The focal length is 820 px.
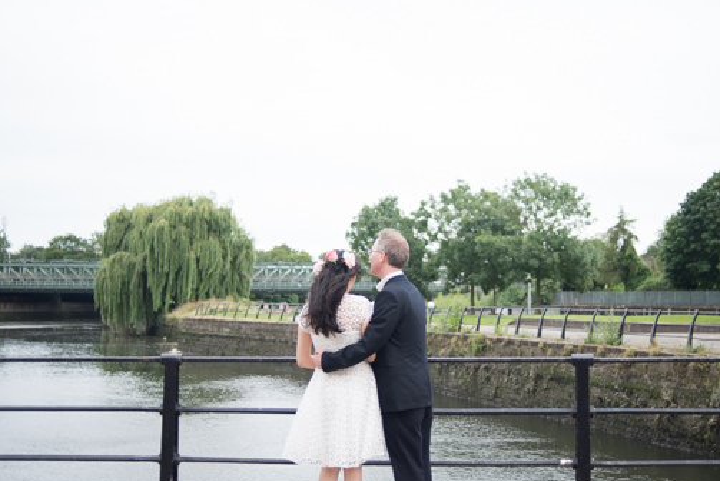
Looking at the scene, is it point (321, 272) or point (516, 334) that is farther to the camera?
point (516, 334)

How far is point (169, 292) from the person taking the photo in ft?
152

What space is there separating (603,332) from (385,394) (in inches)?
677

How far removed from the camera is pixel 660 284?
61505 millimetres

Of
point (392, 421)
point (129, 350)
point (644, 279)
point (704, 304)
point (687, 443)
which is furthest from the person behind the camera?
point (644, 279)

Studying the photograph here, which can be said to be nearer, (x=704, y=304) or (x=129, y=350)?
(x=129, y=350)

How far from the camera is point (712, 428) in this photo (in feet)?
48.7

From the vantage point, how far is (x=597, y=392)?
19029mm

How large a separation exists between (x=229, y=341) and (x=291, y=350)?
3.91m

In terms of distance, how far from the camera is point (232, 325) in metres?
43.0

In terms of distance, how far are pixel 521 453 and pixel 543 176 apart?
42061mm

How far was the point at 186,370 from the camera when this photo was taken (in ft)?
119

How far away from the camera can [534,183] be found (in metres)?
55.5

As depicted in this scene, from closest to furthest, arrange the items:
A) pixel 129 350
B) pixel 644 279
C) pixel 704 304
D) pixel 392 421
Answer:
pixel 392 421 < pixel 129 350 < pixel 704 304 < pixel 644 279

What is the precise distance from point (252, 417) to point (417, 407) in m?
17.9

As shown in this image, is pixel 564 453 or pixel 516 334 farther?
pixel 516 334

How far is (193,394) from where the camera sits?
25.5m

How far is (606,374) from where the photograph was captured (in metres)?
19.1

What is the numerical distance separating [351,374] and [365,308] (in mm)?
335

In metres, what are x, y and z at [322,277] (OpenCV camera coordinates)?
(-0.19, 0.18, 4.14)

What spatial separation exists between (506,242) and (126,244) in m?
23.5

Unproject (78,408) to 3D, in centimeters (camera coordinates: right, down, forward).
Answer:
(-155, 93, 459)

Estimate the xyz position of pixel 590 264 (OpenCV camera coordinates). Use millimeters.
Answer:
(15026, 1545, 53076)
